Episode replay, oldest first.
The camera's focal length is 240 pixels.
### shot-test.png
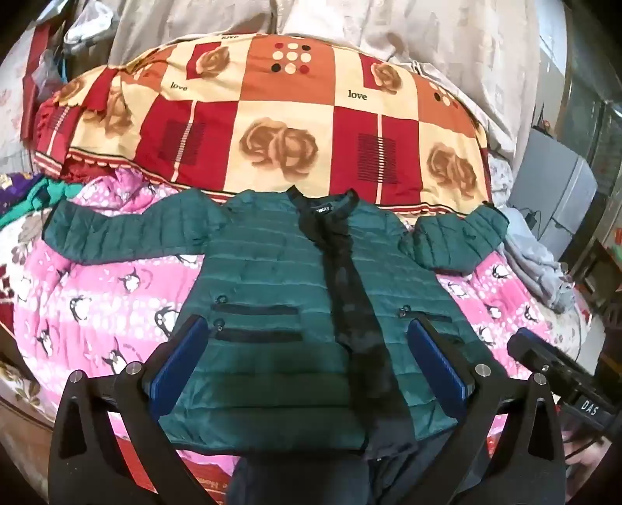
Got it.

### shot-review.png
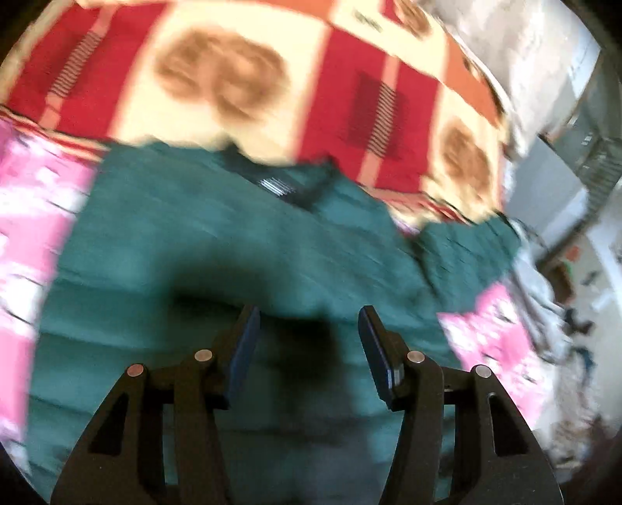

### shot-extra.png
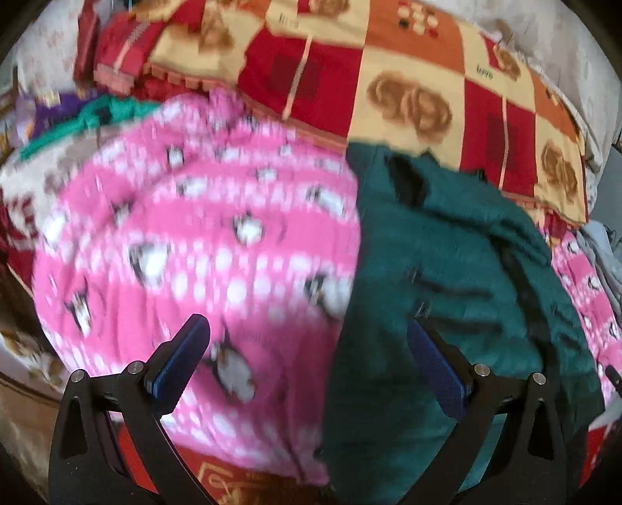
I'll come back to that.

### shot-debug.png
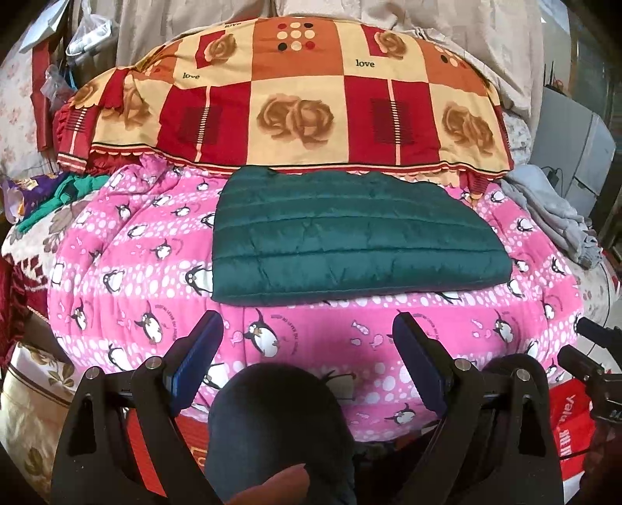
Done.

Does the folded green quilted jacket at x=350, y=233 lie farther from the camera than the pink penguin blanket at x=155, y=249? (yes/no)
No.
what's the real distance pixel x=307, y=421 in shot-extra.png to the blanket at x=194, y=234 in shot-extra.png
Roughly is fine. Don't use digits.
Twenty centimetres.
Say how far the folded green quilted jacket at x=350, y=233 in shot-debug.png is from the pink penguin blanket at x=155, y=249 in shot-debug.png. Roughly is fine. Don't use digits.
Thirty-three centimetres.
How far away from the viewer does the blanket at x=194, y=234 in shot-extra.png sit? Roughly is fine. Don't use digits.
Twenty-three centimetres.
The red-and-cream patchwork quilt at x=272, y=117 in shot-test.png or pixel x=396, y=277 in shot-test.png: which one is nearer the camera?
Pixel x=396, y=277 in shot-test.png.
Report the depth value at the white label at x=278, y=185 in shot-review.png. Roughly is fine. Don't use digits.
Thirty-one centimetres.
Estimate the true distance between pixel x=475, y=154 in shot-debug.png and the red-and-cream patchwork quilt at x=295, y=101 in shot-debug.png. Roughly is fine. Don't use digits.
Fifty-five centimetres.
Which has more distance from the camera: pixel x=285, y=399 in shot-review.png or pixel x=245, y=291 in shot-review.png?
Pixel x=245, y=291 in shot-review.png.
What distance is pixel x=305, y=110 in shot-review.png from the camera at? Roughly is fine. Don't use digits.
Thirty-one centimetres.
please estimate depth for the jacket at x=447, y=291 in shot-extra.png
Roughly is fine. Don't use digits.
Nineteen centimetres.
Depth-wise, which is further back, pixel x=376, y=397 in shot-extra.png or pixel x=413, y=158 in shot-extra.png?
Pixel x=413, y=158 in shot-extra.png.
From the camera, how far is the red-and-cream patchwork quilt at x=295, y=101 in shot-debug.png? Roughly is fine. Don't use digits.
Fifty-five centimetres.
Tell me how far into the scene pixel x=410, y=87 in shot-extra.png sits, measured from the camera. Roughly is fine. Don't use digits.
Forty-one centimetres.
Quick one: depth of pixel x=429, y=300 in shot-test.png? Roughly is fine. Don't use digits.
Thirty-seven centimetres.
